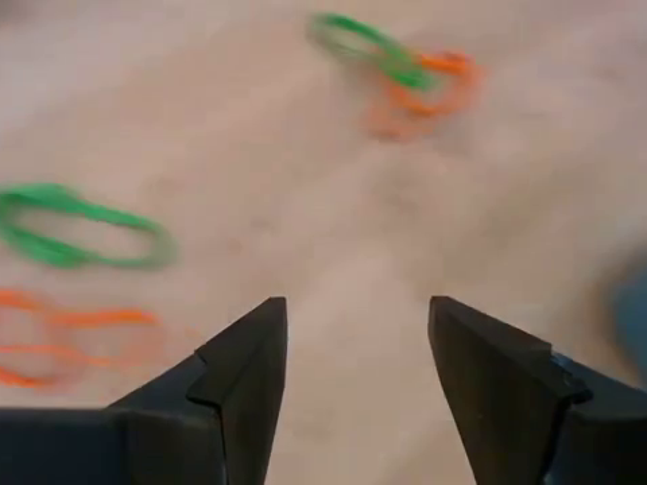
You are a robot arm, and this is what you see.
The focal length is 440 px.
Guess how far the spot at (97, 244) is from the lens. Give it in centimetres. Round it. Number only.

20

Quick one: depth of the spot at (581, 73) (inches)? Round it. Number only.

12

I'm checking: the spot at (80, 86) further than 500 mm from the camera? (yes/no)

No

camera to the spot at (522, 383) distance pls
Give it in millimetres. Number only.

67

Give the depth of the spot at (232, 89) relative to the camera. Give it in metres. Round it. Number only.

0.23

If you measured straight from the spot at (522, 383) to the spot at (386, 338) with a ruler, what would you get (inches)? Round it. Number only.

6

